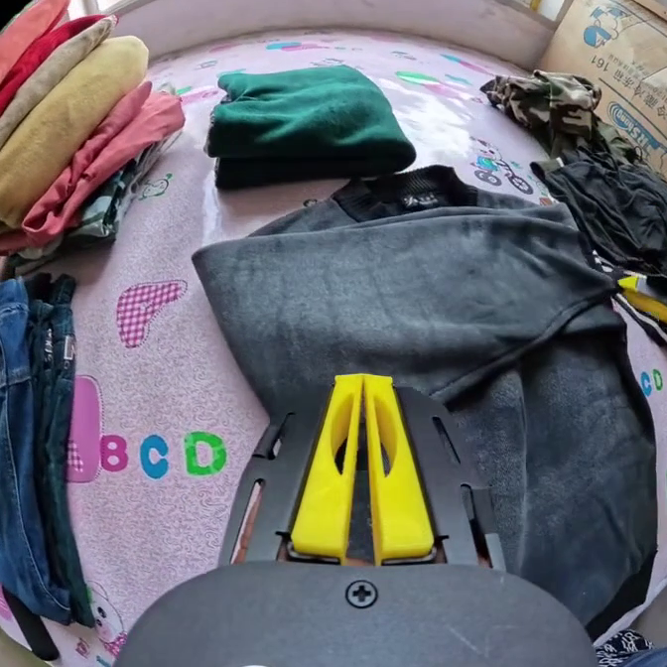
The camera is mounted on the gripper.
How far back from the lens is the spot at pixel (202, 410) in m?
0.234
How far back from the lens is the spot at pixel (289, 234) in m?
0.281
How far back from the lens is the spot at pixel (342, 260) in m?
0.273
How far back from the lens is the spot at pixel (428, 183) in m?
0.357
